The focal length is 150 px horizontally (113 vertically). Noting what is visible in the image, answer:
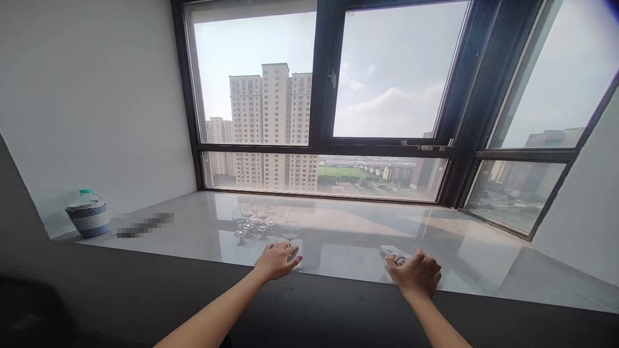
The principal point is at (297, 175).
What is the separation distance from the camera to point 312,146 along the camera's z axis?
98.0 centimetres

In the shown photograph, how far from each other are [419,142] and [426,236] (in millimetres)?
729

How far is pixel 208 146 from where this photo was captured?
3.735 feet

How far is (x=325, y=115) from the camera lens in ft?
2.992

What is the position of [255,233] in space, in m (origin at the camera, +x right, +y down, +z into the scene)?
(-0.190, 0.352, 0.680)

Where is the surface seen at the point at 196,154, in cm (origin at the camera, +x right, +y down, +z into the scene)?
(-75.1, -20.4, 112.4)

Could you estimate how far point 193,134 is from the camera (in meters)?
1.069

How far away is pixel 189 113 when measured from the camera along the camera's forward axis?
1.022 meters

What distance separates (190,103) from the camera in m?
0.999

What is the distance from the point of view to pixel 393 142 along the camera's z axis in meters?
0.946

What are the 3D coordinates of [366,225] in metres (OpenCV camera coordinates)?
(0.315, 0.307, 0.680)

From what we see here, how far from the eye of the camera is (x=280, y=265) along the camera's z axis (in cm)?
40.3

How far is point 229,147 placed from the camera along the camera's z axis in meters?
1.337
